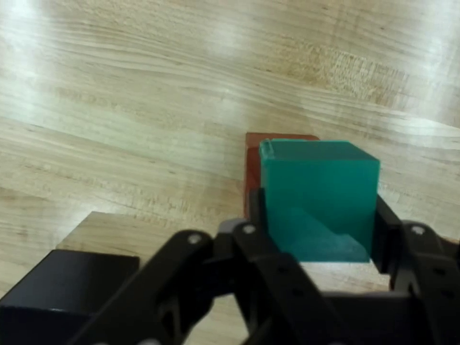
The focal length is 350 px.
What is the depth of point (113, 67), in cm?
23.6
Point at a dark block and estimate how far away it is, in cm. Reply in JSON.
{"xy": [60, 293], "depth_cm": 22.1}
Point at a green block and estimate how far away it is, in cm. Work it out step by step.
Pixel: (320, 174)
Opposite edges: (265, 200), (376, 201)
Apparent span = √((376 - 265)² + (201 - 200)²) = 111 px
Real span ≈ 4.5 cm
Depth = focal length × real span / apparent span = 350 × 4.5 / 111 = 14.2 cm
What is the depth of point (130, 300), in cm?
8.9
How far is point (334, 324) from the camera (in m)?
0.073
